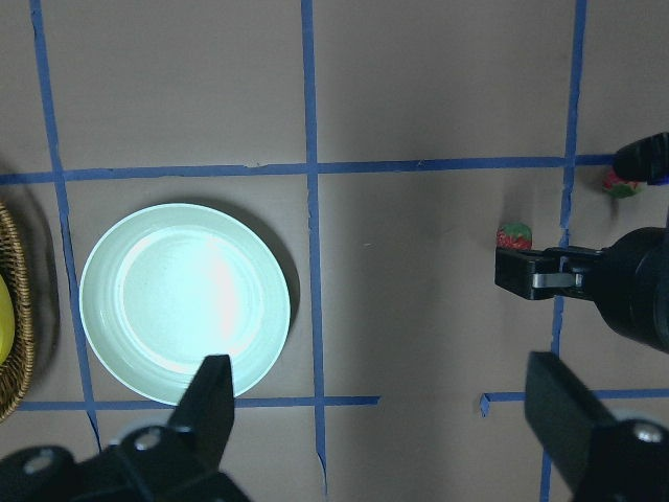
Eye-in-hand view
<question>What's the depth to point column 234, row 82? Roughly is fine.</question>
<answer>Seen from the camera, point column 234, row 82 lies at a depth of 44cm.</answer>
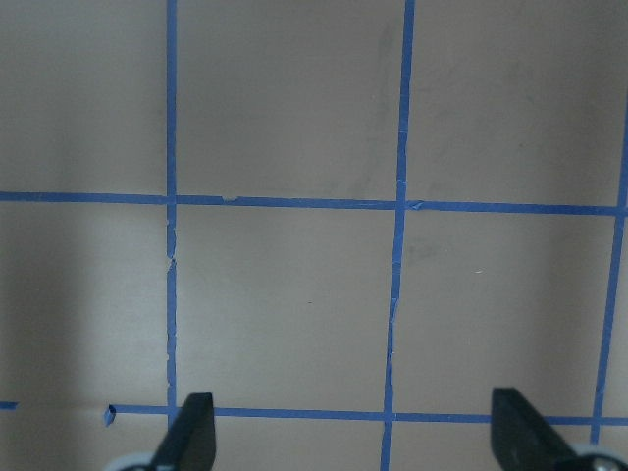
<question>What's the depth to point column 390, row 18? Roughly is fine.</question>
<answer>Seen from the camera, point column 390, row 18 lies at a depth of 46cm.</answer>
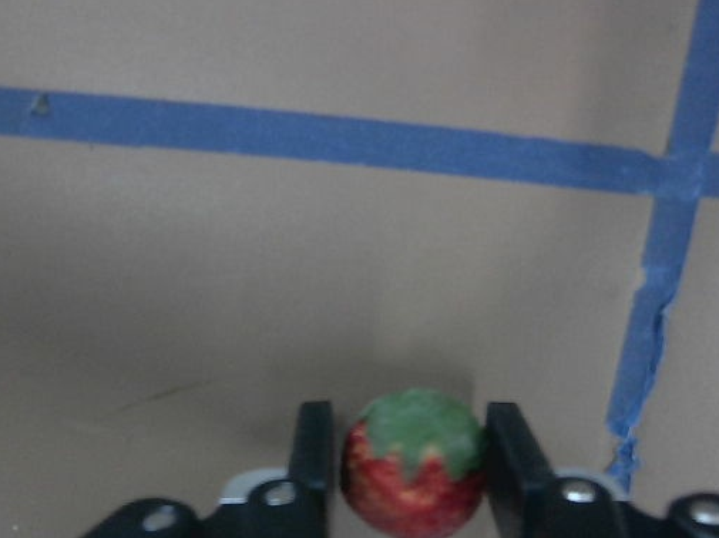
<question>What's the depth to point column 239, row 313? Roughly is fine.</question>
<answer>Seen from the camera, point column 239, row 313 lies at a depth of 15cm.</answer>
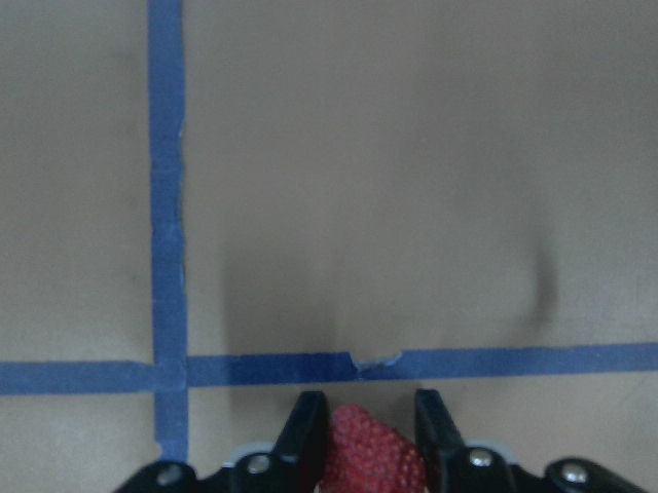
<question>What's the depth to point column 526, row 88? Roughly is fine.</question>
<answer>Seen from the camera, point column 526, row 88 lies at a depth of 15cm.</answer>
